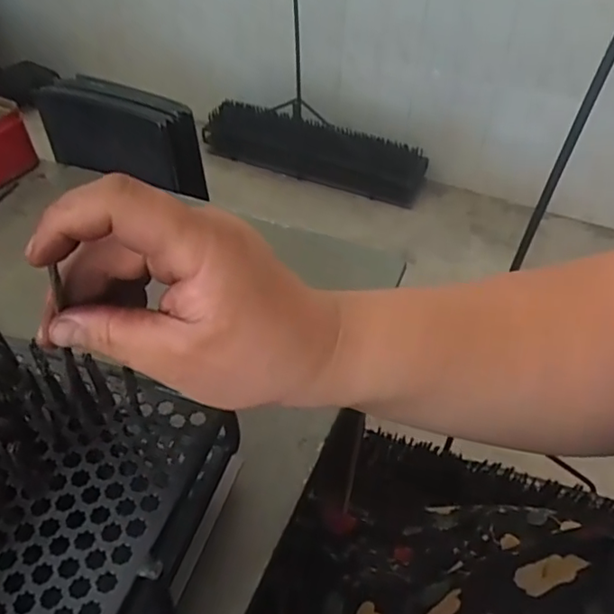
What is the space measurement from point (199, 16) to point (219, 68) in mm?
133

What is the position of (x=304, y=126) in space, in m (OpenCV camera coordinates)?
(-0.006, -0.425, 1.387)

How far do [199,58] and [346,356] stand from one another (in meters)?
1.398

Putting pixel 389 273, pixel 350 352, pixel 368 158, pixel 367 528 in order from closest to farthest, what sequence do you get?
pixel 350 352 → pixel 367 528 → pixel 389 273 → pixel 368 158

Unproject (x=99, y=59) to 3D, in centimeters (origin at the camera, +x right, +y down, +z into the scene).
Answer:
(-56.0, -66.7, 159.3)

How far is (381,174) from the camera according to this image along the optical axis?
1.380 meters

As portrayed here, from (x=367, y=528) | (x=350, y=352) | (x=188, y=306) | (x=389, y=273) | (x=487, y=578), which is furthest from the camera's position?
(x=389, y=273)

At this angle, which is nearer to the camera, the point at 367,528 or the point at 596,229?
the point at 367,528

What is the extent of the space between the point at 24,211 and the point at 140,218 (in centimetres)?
40.6

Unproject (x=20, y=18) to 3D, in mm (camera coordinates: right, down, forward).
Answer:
(-762, -767, 1569)

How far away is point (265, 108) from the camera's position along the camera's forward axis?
1.498 metres

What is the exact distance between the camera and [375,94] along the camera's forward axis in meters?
1.411

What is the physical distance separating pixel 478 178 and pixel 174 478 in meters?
1.532

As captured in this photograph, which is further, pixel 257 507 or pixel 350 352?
pixel 257 507

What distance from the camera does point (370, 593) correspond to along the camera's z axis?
396 millimetres

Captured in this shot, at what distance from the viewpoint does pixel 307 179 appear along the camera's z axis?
1494 millimetres

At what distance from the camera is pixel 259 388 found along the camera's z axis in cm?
24.4

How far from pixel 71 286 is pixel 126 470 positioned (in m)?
0.092

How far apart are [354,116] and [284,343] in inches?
53.55

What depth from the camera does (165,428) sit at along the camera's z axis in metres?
0.289

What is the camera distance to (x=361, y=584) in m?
0.408

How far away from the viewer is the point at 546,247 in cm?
138.6

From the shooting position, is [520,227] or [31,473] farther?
[520,227]
